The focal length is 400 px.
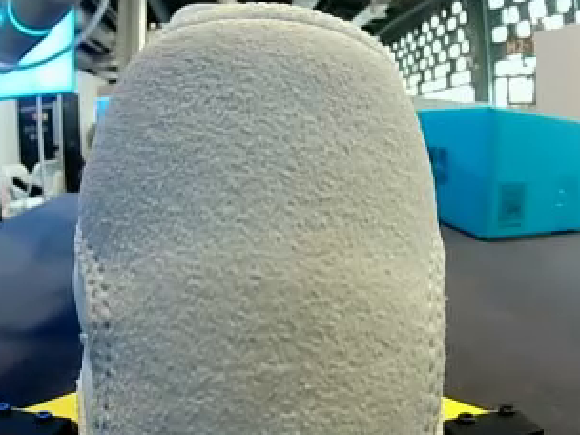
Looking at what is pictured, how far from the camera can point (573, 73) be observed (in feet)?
13.461

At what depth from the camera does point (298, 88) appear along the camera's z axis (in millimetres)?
67

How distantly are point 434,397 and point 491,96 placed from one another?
6740 mm

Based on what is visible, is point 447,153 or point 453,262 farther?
point 447,153

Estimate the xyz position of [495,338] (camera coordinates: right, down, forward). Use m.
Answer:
(0.118, 0.066, 0.200)

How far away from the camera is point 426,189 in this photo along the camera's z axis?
0.237 ft

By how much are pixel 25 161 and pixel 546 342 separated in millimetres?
4302

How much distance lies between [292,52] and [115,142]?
0.035 meters

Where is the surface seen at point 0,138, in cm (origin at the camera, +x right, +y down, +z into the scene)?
(-263.9, -78.4, 296.2)

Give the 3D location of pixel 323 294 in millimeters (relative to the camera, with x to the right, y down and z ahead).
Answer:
(5, 12, 61)

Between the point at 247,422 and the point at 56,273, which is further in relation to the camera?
the point at 56,273

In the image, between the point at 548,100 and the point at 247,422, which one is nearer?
the point at 247,422

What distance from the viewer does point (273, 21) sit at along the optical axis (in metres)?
0.070

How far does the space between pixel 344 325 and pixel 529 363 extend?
0.562 ft

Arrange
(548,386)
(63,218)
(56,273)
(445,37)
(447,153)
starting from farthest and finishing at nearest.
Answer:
(445,37) > (63,218) > (447,153) > (56,273) > (548,386)

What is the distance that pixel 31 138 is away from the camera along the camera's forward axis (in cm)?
339.6

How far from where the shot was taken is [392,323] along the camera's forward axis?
0.205ft

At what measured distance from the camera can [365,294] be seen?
0.062m

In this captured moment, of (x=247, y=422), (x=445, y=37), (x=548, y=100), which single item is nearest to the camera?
(x=247, y=422)

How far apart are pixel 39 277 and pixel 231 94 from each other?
1.041 feet

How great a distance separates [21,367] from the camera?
165 mm

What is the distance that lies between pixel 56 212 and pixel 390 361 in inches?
26.47

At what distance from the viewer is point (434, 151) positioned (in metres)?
0.483
